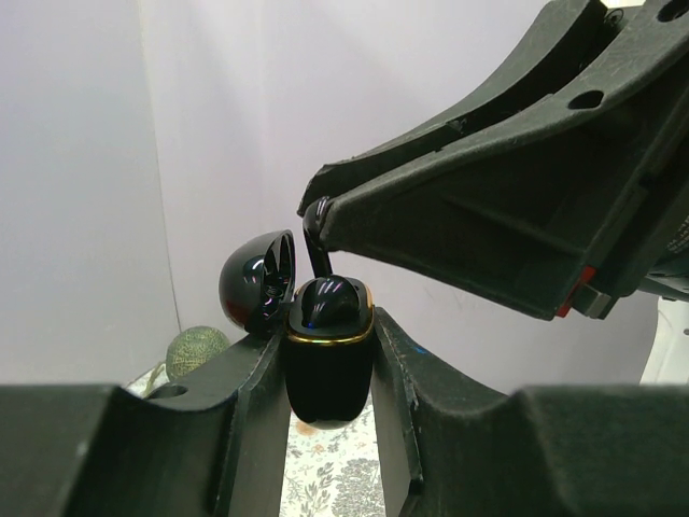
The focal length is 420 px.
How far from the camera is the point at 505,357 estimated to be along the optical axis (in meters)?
0.70

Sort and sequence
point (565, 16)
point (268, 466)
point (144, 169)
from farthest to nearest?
point (144, 169)
point (565, 16)
point (268, 466)

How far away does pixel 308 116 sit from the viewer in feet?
2.25

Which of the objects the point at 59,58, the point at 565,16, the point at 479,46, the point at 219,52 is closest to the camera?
the point at 565,16

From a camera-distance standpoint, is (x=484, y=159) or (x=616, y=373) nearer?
(x=484, y=159)

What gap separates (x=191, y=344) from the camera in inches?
28.22

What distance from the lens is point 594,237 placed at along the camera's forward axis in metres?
0.13

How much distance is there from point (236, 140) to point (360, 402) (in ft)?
2.31

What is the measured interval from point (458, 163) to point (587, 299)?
0.07 metres

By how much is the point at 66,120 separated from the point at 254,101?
0.29 meters

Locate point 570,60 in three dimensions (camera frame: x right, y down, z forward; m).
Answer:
(0.081, -0.070, 0.144)

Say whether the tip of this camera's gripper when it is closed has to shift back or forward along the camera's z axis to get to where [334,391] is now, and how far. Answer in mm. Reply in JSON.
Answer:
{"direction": "back", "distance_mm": 36}

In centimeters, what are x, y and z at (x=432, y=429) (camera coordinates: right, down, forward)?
(1.1, 1.8, 4.6)

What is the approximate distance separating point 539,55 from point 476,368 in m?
0.66

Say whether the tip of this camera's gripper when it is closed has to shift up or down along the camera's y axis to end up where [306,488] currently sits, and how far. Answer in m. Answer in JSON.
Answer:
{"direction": "down", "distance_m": 0.288}

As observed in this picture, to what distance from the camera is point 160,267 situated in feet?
2.88

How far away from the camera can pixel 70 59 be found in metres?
0.64

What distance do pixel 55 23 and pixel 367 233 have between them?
735 mm

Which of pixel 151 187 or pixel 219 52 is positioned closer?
pixel 219 52

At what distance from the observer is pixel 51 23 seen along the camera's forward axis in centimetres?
60.8

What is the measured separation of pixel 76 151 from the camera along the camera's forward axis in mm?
674

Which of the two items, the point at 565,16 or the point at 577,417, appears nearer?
the point at 577,417

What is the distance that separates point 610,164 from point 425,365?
0.288 feet

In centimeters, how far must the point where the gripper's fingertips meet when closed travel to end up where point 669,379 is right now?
41.0

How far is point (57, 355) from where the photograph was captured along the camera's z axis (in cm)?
68.5

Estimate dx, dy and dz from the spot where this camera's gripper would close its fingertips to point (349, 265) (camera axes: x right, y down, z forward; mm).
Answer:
(25, -13, 597)

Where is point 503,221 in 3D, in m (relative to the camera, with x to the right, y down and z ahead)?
(0.051, -0.012, 0.127)
